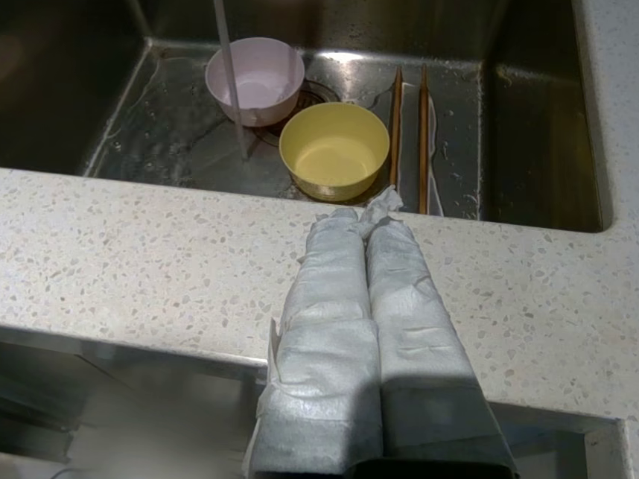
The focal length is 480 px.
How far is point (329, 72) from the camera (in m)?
0.654
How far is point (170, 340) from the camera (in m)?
0.248
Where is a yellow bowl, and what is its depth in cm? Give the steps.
Pixel: (332, 142)
Edges: (286, 125), (377, 172)
Size in pixels = √((377 − 286)² + (172 − 125)²) = 102 px
Actual size ≈ 12.0 cm
Depth = focal length × actual size ÷ size in pixels = 480 × 12.0 ÷ 102 = 56.5 cm
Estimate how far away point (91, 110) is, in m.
0.608
